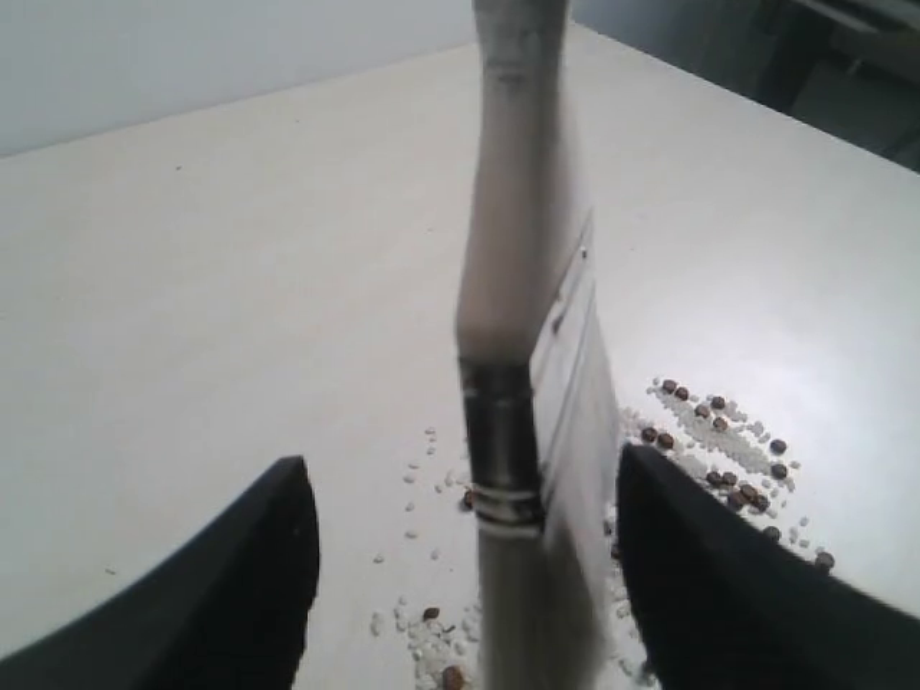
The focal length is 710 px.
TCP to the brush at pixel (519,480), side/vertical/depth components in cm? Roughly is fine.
right: 1, then up: 2, then back: 2

